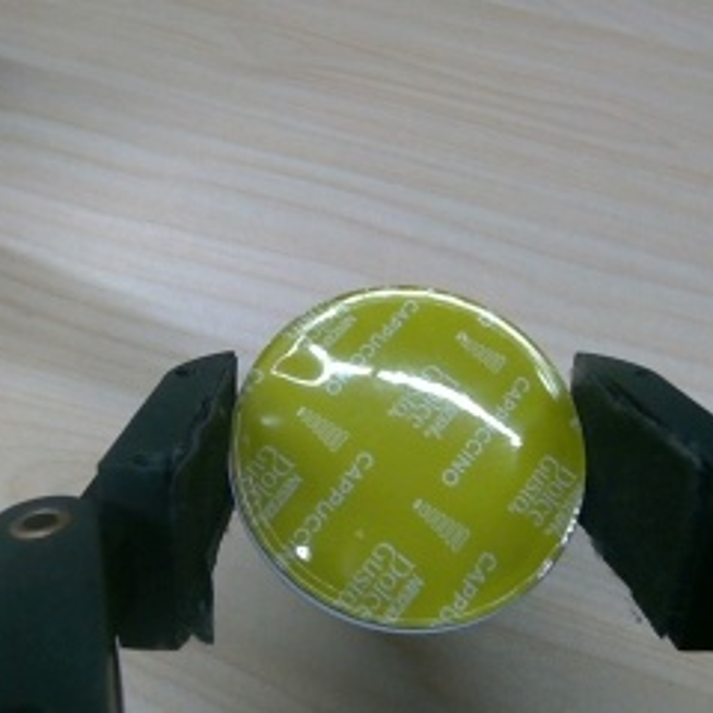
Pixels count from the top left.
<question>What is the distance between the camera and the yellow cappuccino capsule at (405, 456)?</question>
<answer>83 mm</answer>
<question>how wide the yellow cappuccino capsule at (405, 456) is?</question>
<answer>46 mm</answer>
